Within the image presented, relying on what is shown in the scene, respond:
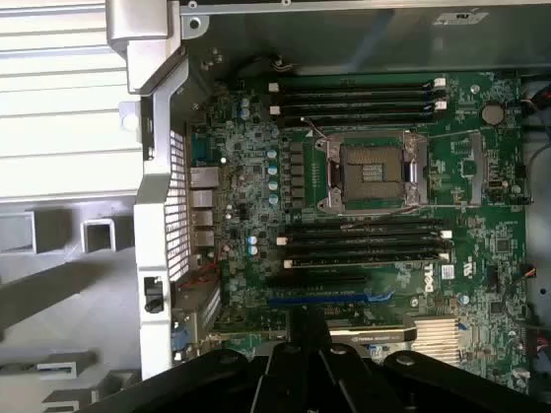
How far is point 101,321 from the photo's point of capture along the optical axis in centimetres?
37.5

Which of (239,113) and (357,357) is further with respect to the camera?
(239,113)

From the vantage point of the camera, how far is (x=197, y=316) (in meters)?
0.26

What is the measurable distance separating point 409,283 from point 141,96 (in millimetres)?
281

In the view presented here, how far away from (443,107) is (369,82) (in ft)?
0.23

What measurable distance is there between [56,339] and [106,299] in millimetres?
62

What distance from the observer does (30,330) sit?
0.37 metres

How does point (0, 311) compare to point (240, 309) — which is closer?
point (0, 311)

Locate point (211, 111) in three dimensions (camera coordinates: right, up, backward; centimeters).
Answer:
(-5.9, 8.8, -35.7)

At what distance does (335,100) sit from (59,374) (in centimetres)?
35.5

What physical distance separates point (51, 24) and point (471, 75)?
0.40m

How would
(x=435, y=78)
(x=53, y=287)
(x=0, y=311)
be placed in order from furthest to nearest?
(x=435, y=78) > (x=53, y=287) > (x=0, y=311)

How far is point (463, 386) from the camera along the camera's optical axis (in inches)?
3.52

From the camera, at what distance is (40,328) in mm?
373

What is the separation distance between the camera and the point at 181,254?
28.1 cm

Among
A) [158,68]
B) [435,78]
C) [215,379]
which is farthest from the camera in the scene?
[435,78]

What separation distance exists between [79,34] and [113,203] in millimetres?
167

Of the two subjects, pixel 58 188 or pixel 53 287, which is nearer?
pixel 53 287

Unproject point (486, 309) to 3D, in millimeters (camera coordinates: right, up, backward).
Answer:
(198, -97, -363)

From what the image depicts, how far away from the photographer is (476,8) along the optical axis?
0.695 ft

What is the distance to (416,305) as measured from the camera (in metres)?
0.36

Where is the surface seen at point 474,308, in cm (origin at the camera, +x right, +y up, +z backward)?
(18.7, -9.5, -36.3)

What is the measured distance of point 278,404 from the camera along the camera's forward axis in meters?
0.08
